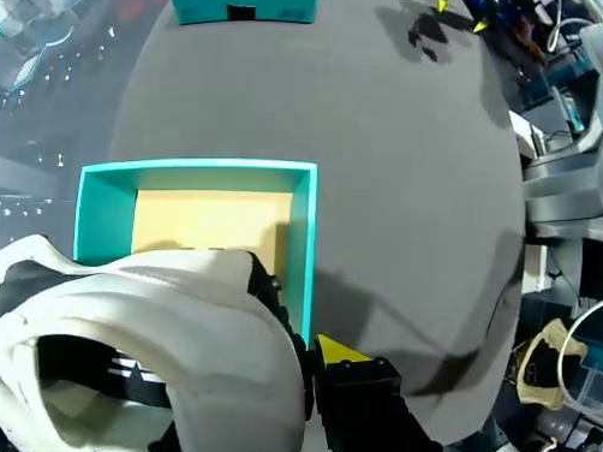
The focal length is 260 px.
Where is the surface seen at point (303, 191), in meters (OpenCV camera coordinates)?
(0.002, -0.041, 0.301)

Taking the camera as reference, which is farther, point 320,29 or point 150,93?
point 320,29

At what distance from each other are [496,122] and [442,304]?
512mm

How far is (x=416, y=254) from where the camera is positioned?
43.0 centimetres

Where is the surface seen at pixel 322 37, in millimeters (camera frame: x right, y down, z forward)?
(43, -407, 437)

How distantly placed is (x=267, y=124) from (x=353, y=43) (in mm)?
289

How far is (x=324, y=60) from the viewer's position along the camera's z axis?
17.05 inches

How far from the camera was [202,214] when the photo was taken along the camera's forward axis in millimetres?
377

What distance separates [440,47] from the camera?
1.601 ft

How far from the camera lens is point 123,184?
0.314m

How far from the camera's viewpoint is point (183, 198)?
1.229 feet

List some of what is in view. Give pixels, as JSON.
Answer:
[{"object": "white shoe", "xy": [147, 354]}]

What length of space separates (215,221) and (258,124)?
17.8cm

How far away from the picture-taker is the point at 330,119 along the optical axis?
424mm

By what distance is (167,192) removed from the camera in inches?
14.64

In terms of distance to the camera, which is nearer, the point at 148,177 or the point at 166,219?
the point at 148,177

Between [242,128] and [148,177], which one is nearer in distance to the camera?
[148,177]

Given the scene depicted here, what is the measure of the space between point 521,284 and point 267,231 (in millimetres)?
659
